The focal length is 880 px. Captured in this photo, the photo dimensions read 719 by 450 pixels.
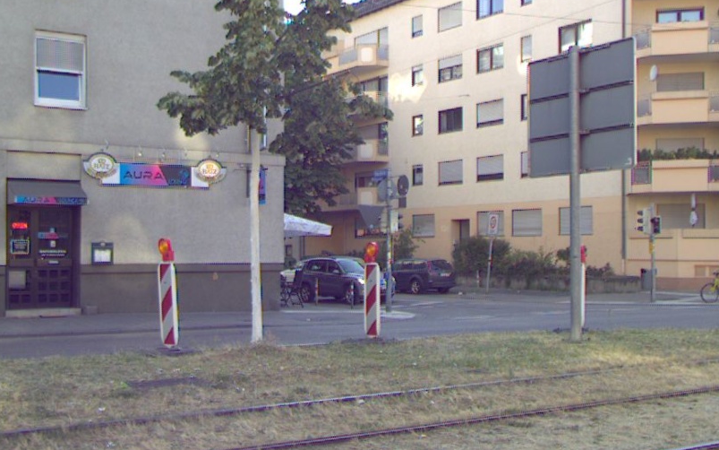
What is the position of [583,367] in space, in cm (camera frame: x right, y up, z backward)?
(247, -153, -1011)

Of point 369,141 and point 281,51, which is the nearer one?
point 281,51

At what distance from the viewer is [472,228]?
146ft

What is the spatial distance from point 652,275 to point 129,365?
33.1 metres

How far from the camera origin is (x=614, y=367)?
10.3 meters

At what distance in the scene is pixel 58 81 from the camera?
24.7 m

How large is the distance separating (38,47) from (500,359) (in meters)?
14.0

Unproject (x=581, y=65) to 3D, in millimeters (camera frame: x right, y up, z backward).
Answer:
(3297, 2301, -13693)

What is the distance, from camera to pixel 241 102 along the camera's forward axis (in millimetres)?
9990

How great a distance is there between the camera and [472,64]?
4777 centimetres

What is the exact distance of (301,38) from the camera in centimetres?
1169

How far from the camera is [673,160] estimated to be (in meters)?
38.2

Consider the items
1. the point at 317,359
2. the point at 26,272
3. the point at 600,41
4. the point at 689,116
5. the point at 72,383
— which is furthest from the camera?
the point at 689,116

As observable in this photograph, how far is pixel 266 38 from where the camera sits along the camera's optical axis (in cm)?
969

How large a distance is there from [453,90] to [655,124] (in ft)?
39.0

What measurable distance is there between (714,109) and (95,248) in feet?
91.1

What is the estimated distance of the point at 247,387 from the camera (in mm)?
8592

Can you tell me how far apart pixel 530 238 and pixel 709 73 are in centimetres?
1063

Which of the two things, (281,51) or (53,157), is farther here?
(53,157)

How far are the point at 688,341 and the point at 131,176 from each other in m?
13.2

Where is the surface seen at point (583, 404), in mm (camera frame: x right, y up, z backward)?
(1950, -1530, -7991)

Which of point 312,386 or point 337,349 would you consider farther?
point 337,349

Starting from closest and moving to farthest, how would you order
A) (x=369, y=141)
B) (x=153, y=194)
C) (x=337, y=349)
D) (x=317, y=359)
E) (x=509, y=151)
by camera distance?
(x=317, y=359)
(x=337, y=349)
(x=153, y=194)
(x=509, y=151)
(x=369, y=141)
